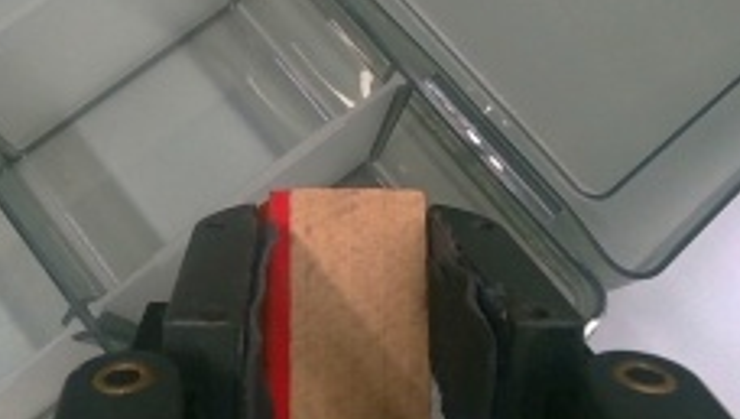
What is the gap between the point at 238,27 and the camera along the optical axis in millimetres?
159

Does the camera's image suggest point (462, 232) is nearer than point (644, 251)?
Yes

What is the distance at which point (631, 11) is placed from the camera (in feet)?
0.55

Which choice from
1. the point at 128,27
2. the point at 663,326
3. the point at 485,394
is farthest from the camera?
the point at 663,326

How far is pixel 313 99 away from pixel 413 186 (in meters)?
0.03

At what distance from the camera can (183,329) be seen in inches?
2.69

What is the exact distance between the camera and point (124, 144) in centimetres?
15.0

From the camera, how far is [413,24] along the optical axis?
6.29 inches

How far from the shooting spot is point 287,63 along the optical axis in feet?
0.52

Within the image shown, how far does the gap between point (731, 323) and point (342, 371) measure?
0.11m

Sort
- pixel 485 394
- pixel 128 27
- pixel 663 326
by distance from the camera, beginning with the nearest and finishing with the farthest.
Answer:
1. pixel 485 394
2. pixel 128 27
3. pixel 663 326

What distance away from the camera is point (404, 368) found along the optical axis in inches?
3.61

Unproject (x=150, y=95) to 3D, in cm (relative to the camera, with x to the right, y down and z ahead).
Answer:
(-4.9, -2.5, 15.3)

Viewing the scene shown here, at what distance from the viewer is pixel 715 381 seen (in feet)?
0.51

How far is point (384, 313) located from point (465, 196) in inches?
2.78

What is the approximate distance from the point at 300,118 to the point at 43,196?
5.8 cm

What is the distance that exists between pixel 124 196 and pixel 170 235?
13 millimetres

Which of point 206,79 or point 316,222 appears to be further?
point 206,79

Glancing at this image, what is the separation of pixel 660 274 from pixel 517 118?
46 mm

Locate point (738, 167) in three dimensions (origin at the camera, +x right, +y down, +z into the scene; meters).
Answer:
(0.078, -0.009, 0.161)

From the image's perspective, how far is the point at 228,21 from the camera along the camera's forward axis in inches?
6.26

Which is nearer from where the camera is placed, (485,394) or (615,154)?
(485,394)

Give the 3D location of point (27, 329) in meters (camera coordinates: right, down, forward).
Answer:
(-0.071, 0.025, 0.139)
